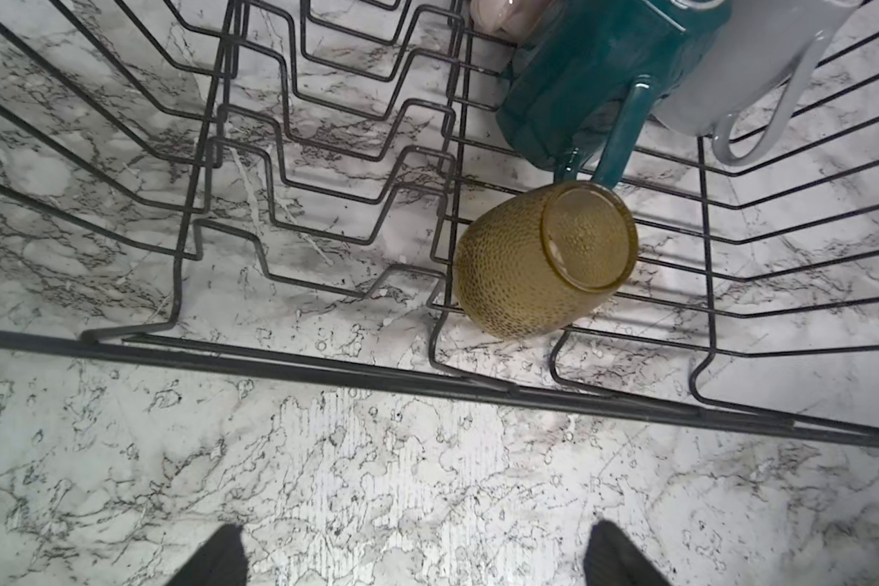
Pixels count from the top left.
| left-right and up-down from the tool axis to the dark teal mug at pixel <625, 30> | right: 98 mm, up: 90 mm |
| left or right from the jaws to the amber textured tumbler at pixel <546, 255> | right |
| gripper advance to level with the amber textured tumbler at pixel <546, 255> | 120 mm |
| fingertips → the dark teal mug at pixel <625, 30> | 217 mm |
